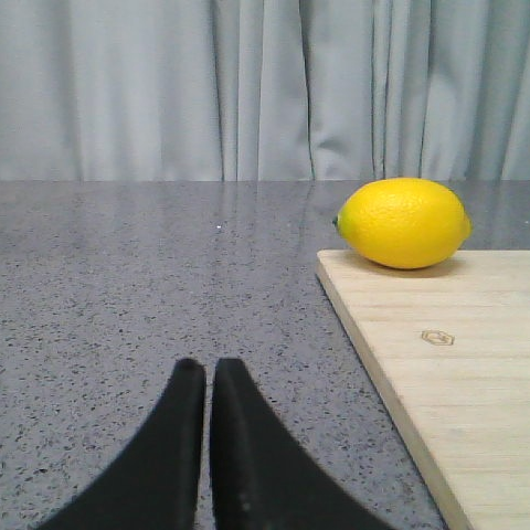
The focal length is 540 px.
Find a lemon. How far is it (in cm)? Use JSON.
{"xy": [404, 221], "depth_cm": 36.2}
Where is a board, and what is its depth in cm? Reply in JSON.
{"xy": [456, 337], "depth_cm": 30.3}
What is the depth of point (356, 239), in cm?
38.1
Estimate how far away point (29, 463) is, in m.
0.238
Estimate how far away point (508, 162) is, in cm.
73.7
